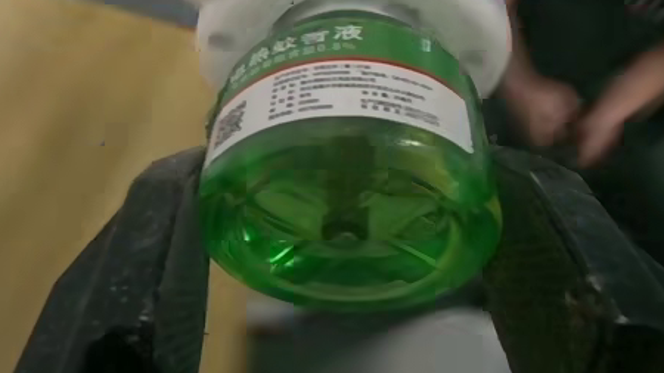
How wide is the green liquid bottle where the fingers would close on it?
39 mm
